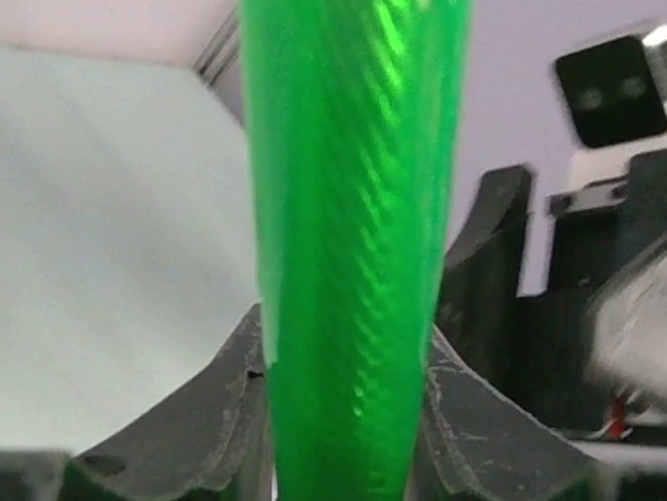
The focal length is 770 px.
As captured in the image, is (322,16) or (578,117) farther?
(578,117)

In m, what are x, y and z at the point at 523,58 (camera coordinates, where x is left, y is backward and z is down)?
(-0.212, -0.848, -0.215)

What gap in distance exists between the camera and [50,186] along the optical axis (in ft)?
2.189

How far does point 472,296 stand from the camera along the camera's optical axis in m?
0.252

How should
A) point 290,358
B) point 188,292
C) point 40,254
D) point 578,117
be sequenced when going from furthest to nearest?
1. point 188,292
2. point 40,254
3. point 578,117
4. point 290,358

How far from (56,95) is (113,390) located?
0.350 meters

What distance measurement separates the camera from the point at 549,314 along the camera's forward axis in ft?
0.876

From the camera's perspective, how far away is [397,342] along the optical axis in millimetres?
66

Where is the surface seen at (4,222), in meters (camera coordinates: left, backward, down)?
(0.256, -0.603, -0.022)

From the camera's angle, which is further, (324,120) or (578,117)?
(578,117)

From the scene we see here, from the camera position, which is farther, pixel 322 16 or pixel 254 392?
pixel 254 392

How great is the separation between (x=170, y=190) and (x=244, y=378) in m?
0.699

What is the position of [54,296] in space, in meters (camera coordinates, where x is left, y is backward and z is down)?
(0.209, -0.584, 0.034)

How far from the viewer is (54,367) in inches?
21.23

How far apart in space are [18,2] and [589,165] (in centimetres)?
64.6

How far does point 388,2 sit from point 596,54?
0.856 ft

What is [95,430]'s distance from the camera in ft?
1.722

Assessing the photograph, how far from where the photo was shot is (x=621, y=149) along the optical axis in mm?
294

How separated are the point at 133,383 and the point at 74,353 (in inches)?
1.88

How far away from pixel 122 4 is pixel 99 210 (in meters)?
0.289

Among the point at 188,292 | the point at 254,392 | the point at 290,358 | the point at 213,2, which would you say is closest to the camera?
the point at 290,358

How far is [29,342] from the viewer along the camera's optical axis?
0.539 meters

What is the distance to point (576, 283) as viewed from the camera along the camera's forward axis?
0.277m
